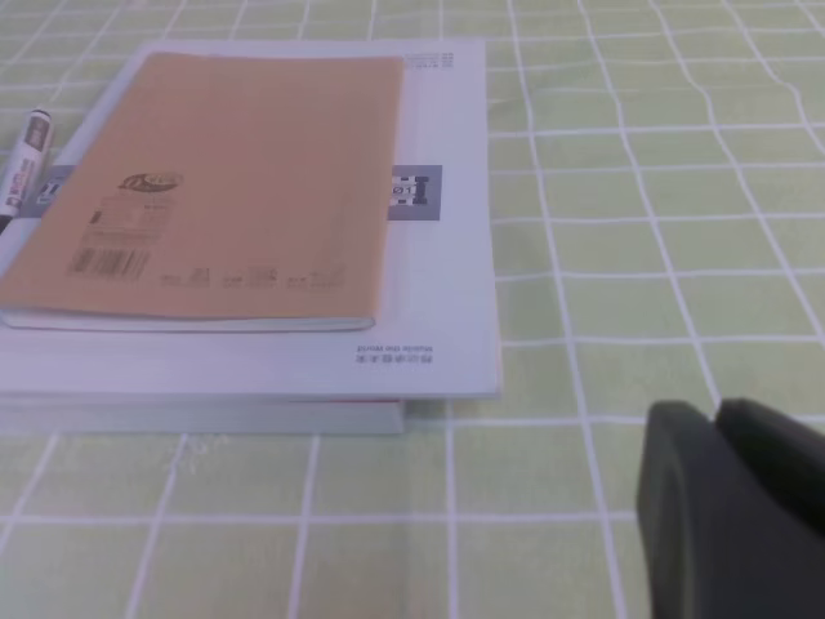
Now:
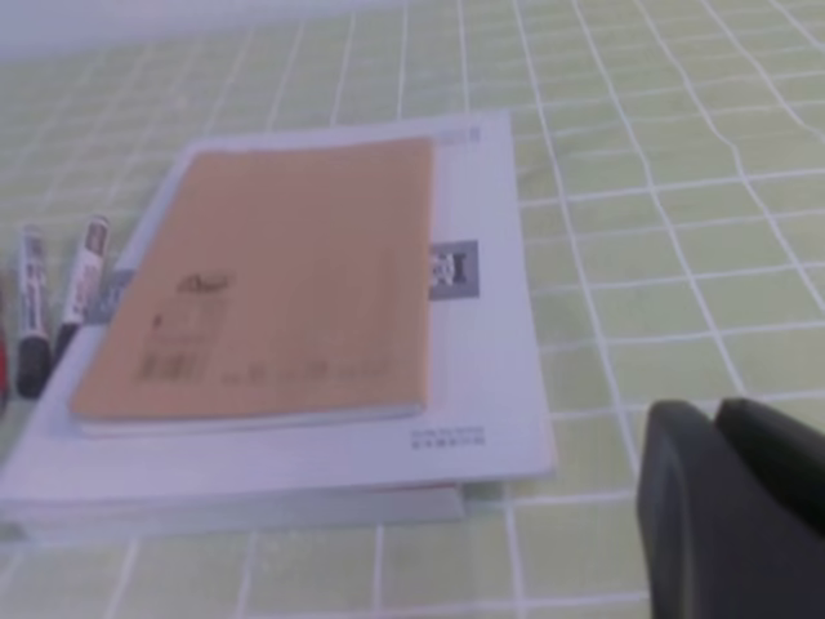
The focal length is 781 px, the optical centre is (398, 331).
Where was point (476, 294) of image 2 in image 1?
[436, 218]
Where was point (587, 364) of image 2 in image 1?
[542, 295]
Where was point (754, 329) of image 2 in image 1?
[712, 272]
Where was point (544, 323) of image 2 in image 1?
[502, 252]
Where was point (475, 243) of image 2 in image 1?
[439, 168]
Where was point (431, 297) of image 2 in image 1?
[389, 216]
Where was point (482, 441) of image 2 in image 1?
[430, 360]
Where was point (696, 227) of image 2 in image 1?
[663, 170]
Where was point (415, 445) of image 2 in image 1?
[360, 359]
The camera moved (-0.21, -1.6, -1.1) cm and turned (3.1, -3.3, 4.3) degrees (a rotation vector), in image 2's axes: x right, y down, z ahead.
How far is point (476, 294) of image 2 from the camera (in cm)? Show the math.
Same point in image 1: (436, 218)
Lens distortion: small
With the camera's turn undone = (436, 218) rotated by (-3.1, 3.3, -4.3) degrees = (474, 256)
Disparity in y = 256 - 294 = -38 px
Pixels from centre = 256 - 331 = -75 px
Depth = (focal length * move down - pixels from centre * move ahead) / disparity = (781 * (-1.6) - (-75) * (-1.1)) / (-38) = (-1249.6 - 82.5) / (-38) = -1332.1 / (-38) = 35.1 cm
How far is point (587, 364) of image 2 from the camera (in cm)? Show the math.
Same point in image 1: (542, 295)
Lens distortion: small
With the camera's turn undone = (542, 295) rotated by (-3.1, 3.3, -4.3) degrees = (587, 325)
Disparity in y = 325 - 364 = -39 px
Pixels from centre = 325 - 331 = -6 px
Depth = (focal length * move down - pixels from centre * move ahead) / disparity = (781 * (-1.6) - (-6) * (-1.1)) / (-39) = (-1249.6 - 6.6) / (-39) = -1256.2 / (-39) = 32.2 cm
